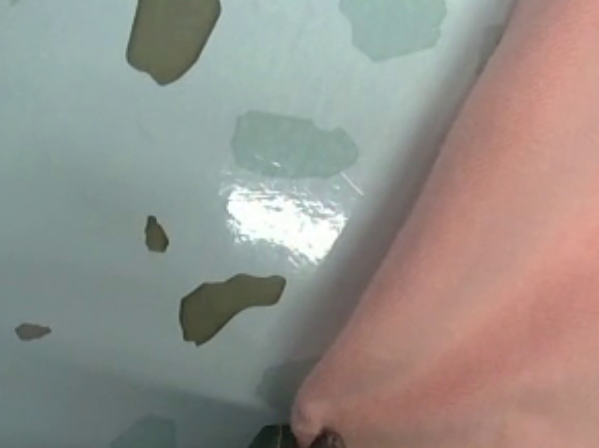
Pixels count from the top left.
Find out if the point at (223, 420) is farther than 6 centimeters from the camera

yes

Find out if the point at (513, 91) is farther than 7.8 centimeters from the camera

yes

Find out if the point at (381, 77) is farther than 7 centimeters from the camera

yes

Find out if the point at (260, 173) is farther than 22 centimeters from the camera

no

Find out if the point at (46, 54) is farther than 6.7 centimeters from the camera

yes

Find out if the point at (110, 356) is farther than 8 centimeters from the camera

yes

